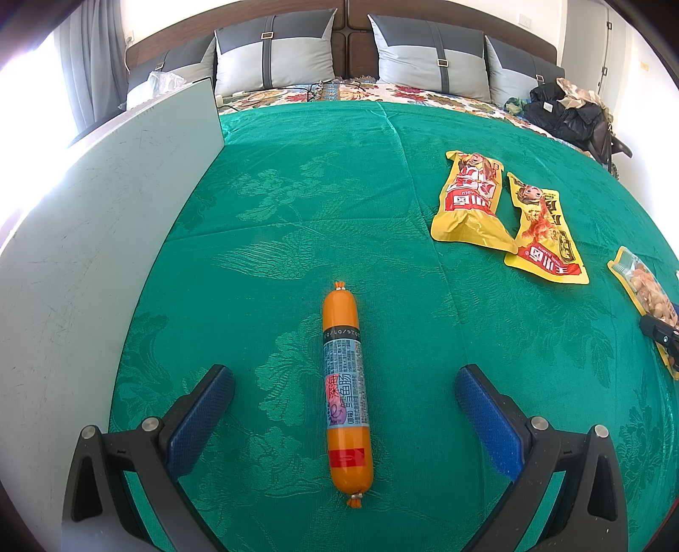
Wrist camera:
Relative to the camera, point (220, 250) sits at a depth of 6 in.
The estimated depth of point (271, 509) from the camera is 3 in.
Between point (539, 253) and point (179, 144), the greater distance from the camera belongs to point (179, 144).
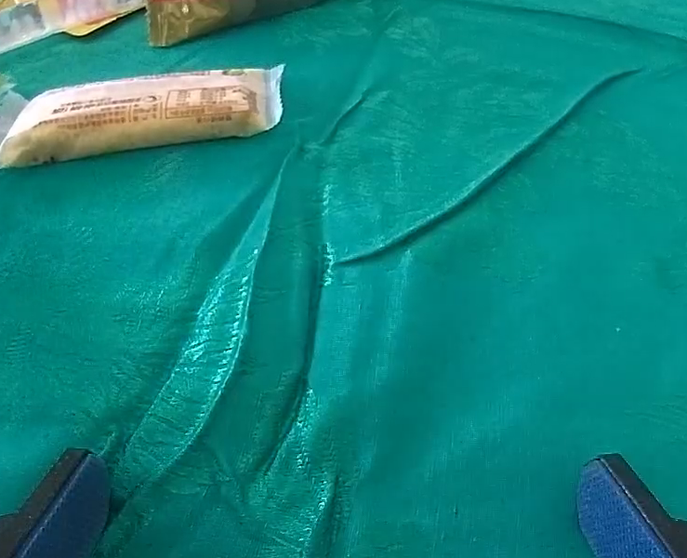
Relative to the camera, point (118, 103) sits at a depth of 7 in.
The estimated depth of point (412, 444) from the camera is 5 in.
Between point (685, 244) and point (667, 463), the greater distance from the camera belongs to point (685, 244).
